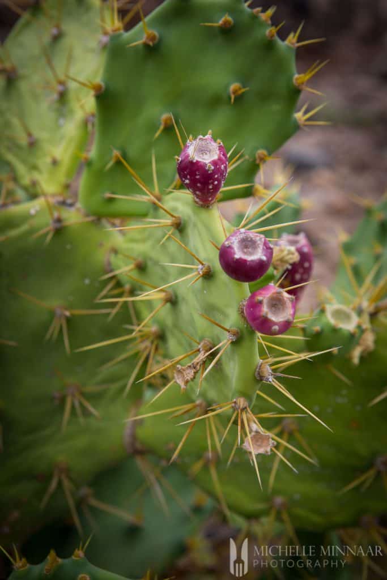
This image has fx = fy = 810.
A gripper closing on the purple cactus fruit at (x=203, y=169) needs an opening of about 1 in.
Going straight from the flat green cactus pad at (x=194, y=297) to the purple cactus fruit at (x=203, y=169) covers 3 in.
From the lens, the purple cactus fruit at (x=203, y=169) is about 18 in away.
